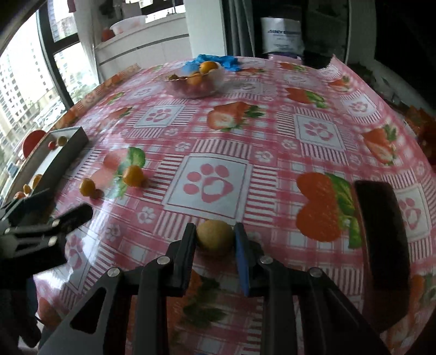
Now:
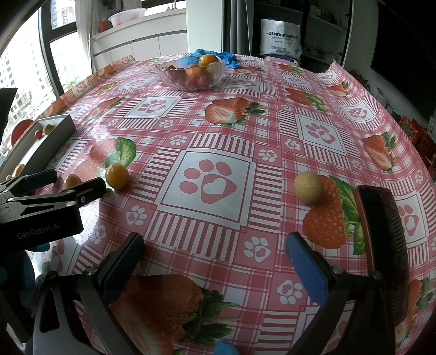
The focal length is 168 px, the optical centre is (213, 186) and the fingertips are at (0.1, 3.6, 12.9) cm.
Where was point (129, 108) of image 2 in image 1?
[137, 118]
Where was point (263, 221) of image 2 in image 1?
[258, 217]
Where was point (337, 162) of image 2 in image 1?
[334, 159]
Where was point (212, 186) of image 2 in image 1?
[211, 187]
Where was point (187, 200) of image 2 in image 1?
[189, 200]
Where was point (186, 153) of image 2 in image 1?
[189, 159]
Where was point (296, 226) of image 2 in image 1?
[289, 220]
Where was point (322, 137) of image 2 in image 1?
[320, 134]
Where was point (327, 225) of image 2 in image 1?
[321, 219]
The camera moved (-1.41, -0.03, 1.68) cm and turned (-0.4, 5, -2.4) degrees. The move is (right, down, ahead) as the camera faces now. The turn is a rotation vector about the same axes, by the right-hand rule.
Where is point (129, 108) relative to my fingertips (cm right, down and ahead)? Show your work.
Same point in image 1: (137, 118)
Lens distortion: too large to triangulate
Depth by eye ≈ 23.5 cm
Right of the camera ≈ -14.3 cm
Down from the camera ≈ -13.2 cm
Offset = (right, down, depth) - fingertips = (-14.3, -13.2, 23.5) - (0.1, 3.6, 12.9) = (-14.4, -16.8, 10.6) cm
Between the fingers? no
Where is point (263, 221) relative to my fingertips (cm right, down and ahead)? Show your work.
Same point in image 1: (258, 217)
Lens distortion: small
With the camera's turn undone = (258, 217) rotated by (0.4, -5, 2.4) degrees = (241, 217)
Parallax in x = 241 - 263 = -22 px
Pixels from centre = 241 - 213 = 28 px
Depth = (focal length × move right - pixels from centre × move ahead) / parallax = (168 × (-1.41) - 28 × 1.68) / (-22) = (-236.88 - 47.04) / (-22) = -283.92 / (-22) = 12.9 cm
Right of the camera ≈ 4.0 cm
Down from the camera ≈ 2.8 cm
Offset = (right, down, depth) - fingertips = (4.0, 2.8, 12.9) - (0.1, 3.6, 12.9) = (3.9, -0.8, 0.0) cm
Between the fingers? maybe
